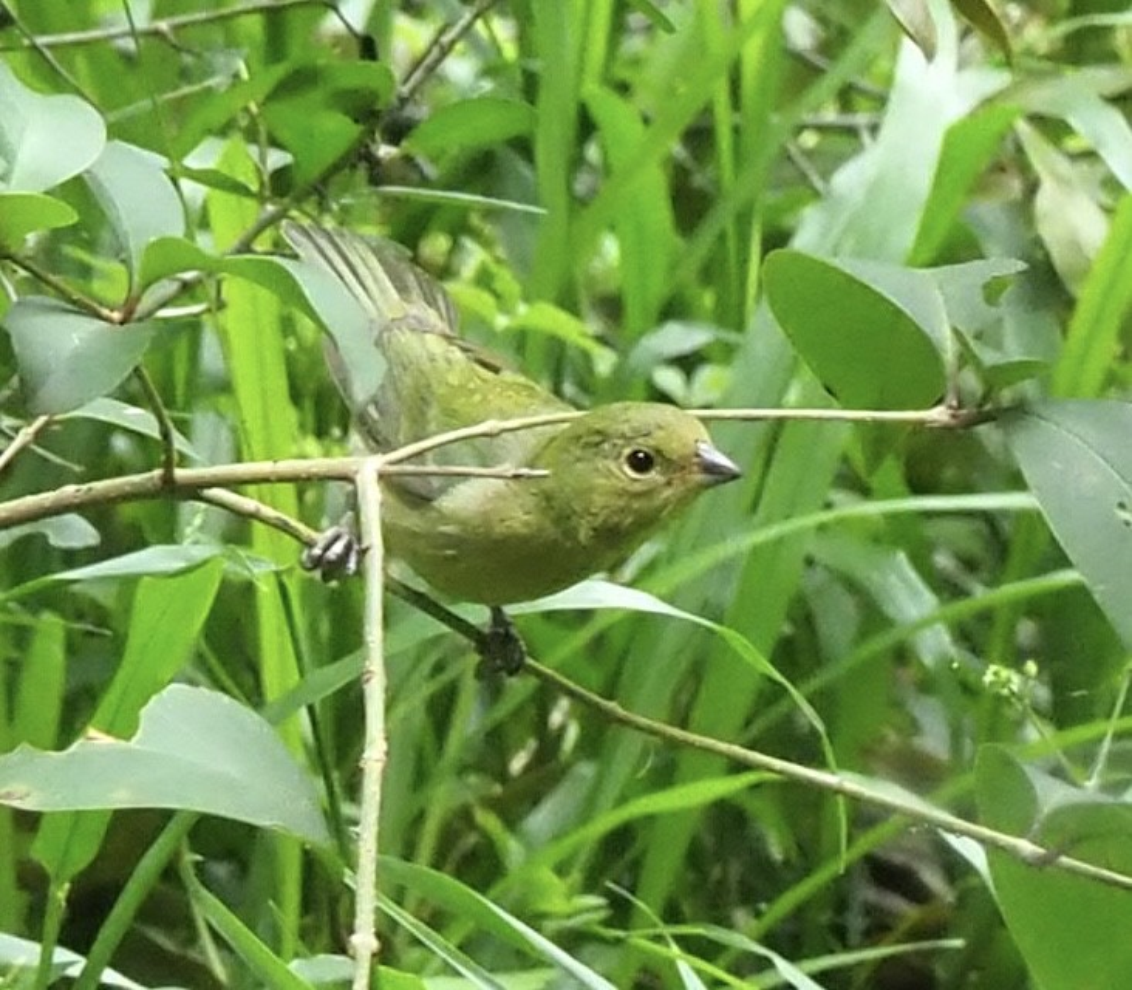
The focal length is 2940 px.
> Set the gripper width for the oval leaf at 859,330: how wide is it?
2.1 centimetres
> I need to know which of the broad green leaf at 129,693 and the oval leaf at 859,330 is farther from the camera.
The broad green leaf
